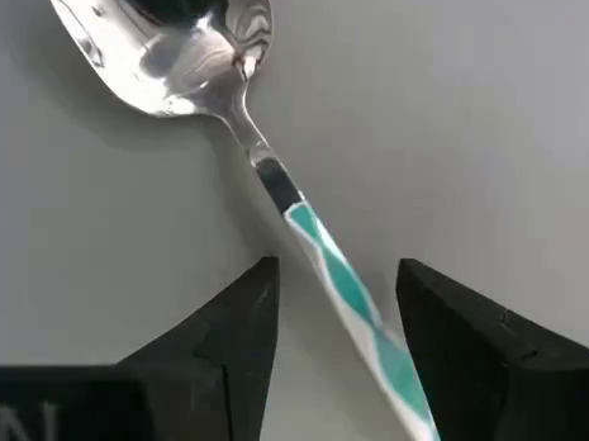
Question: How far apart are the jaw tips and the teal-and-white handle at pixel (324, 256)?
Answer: 0.5 inches

